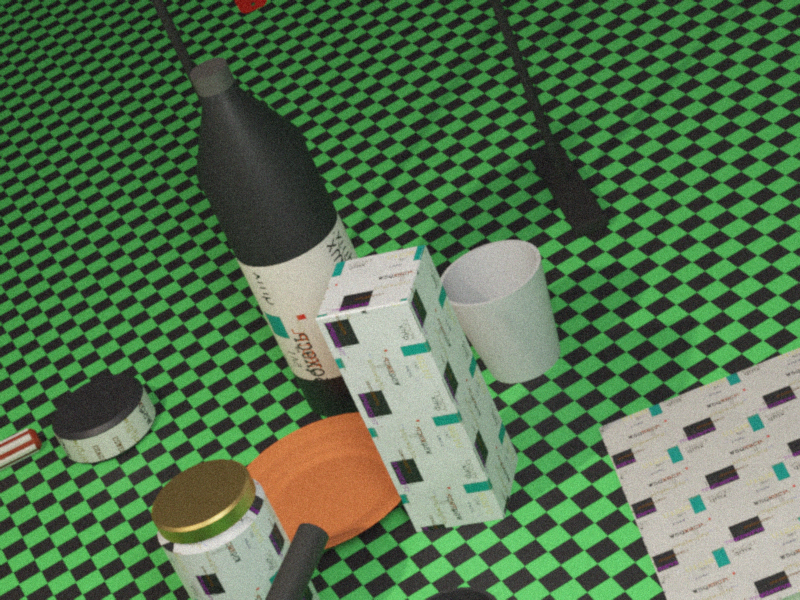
<question>Which one is closer to the lens, the box @ [418, 388] or point [67, 388], in this image?</question>
<answer>The box @ [418, 388].</answer>
<question>From this vantage point, how far off is the cup @ [510, 319]?</question>
<answer>1.70 m.</answer>
<question>which is nearer, the jar @ [221, 532] or point [653, 23]</question>
<answer>The jar @ [221, 532].</answer>
